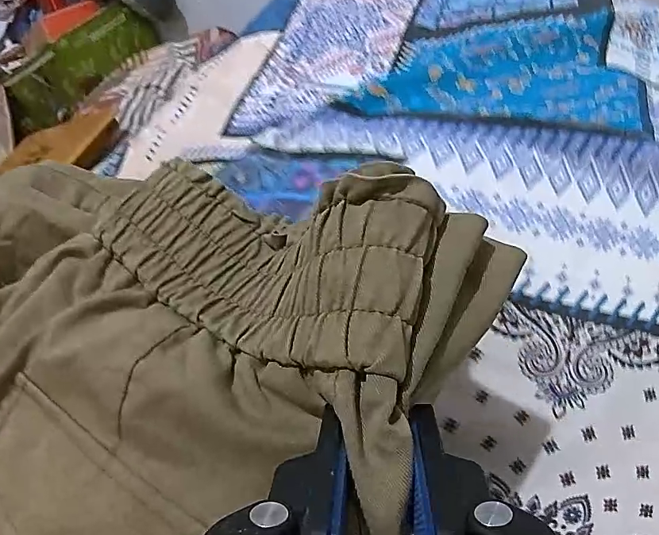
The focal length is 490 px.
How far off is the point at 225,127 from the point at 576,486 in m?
0.485

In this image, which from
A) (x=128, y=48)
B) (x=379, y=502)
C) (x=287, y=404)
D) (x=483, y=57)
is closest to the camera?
(x=379, y=502)

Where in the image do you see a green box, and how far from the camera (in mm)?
[85,54], 1360 mm

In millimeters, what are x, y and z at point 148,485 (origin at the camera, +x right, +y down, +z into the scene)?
(-58, 66, 135)

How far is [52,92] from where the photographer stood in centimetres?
140.4

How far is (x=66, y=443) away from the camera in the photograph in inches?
5.92

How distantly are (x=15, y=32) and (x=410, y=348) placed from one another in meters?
1.969

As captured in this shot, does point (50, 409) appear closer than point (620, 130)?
Yes

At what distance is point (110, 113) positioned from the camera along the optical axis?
33.05 inches

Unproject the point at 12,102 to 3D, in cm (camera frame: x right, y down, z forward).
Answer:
(-118.2, -62.4, 146.5)

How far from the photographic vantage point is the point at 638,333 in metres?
0.213

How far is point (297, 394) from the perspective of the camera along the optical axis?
0.129 metres

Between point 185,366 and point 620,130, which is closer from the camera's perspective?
point 185,366

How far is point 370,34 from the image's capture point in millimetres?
526

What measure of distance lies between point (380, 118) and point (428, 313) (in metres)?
0.229

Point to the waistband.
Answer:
(267, 268)

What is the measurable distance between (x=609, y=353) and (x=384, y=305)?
0.508ft

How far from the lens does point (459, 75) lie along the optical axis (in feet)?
1.102

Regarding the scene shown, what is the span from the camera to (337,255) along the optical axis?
14.6cm
